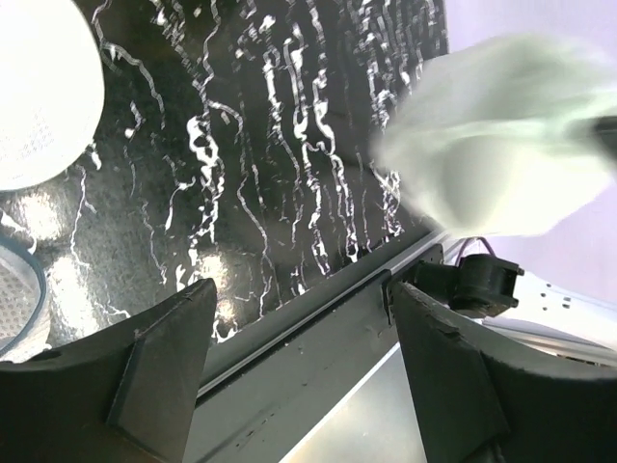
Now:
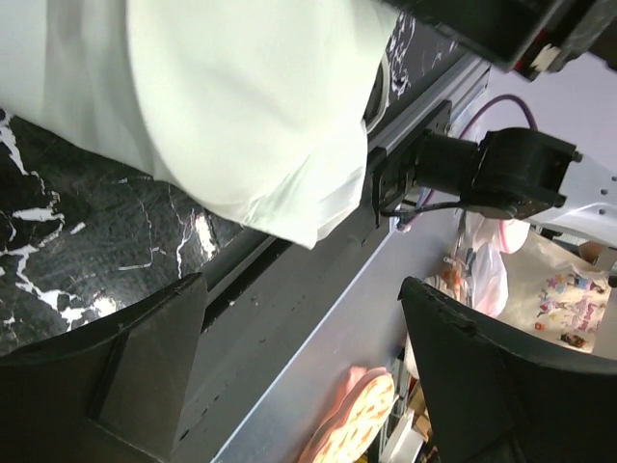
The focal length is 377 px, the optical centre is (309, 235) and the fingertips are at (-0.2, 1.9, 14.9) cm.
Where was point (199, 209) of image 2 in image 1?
[274, 277]
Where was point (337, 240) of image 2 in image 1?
[357, 327]
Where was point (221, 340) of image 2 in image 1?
[276, 372]
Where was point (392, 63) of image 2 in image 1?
[387, 216]
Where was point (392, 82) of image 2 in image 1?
[389, 227]
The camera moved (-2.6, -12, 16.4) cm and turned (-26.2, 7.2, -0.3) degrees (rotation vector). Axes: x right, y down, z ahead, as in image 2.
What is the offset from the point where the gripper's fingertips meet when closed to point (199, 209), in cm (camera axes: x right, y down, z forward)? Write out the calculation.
Match in image 1: (274, 277)
Lens distortion: small
Without the rotation = (274, 277) rotated by (26.2, -7.2, 0.3) degrees = (221, 97)
Disparity in y = 97 - 209 = -112 px
Pixels from centre = 97 - 235 = -138 px
Depth = (focal length × move down - pixels from centre × move ahead) / disparity = (377 × (-12) - (-138) × 16.4) / (-112) = (-4524 - (-2263.2)) / (-112) = -2260.8 / (-112) = 20.2 cm
Right of the camera = (x - centre x) × depth / focal length = (199 - 309) × 20.2 / 377 = -5.9 cm
Down from the camera = (y - centre y) × depth / focal length = (209 - 235) × 20.2 / 377 = -1.4 cm
Offset = (right, down, depth) - fingertips = (-5.9, -1.4, 20.2) - (-0.2, 1.9, 14.9) = (-5.7, -3.3, 5.3) cm
Between the fingers? no
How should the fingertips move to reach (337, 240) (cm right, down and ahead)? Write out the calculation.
Match in image 1: (357, 327)
Lens distortion: small
Without the rotation = (357, 327) rotated by (26.2, -7.2, 0.3) degrees = (308, 151)
Disparity in y = 151 - 240 = -89 px
Pixels from centre = 151 - 235 = -84 px
Depth = (focal length × move down - pixels from centre × move ahead) / disparity = (377 × (-12) - (-84) × 16.4) / (-89) = (-4524 - (-1377.6)) / (-89) = -3146.4 / (-89) = 35.4 cm
Right of the camera = (x - centre x) × depth / focal length = (337 - 309) × 35.4 / 377 = 2.6 cm
Down from the camera = (y - centre y) × depth / focal length = (240 - 235) × 35.4 / 377 = 0.5 cm
Offset = (right, down, depth) - fingertips = (2.6, 0.5, 35.4) - (-0.2, 1.9, 14.9) = (2.8, -1.4, 20.5) cm
Between the fingers? no
